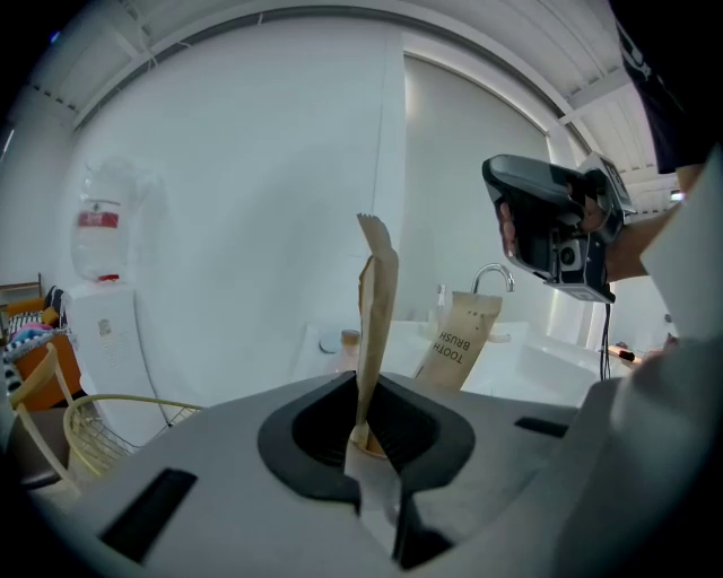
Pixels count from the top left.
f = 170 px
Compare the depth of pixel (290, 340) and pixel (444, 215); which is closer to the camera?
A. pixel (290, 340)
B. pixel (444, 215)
A
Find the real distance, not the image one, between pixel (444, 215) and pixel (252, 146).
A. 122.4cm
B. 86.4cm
B
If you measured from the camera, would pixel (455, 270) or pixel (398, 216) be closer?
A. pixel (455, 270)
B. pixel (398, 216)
B
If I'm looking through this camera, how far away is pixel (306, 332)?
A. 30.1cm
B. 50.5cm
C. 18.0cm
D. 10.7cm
B
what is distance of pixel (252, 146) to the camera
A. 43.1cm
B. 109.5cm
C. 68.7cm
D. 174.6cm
A
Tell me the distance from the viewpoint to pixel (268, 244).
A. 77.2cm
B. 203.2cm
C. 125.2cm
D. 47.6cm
D
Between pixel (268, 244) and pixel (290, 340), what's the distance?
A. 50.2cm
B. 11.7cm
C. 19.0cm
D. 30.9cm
D
